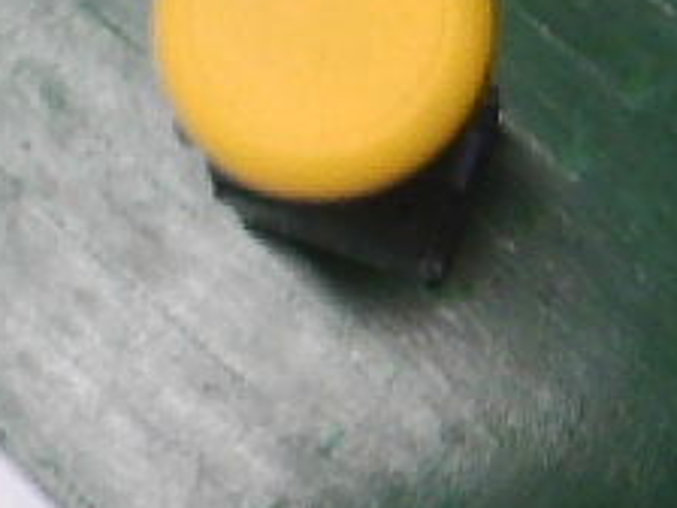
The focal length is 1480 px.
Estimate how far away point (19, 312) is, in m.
0.238
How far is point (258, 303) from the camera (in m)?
0.236
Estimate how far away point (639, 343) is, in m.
0.231
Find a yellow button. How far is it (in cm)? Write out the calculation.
Location: (324, 10)
Endpoints: (155, 25), (494, 25)
Apparent size = 494 - 155 = 339 px
Real size ≈ 3.7 cm
Depth = focal length × real size / apparent size = 1480 × 3.7 / 339 = 16.2 cm
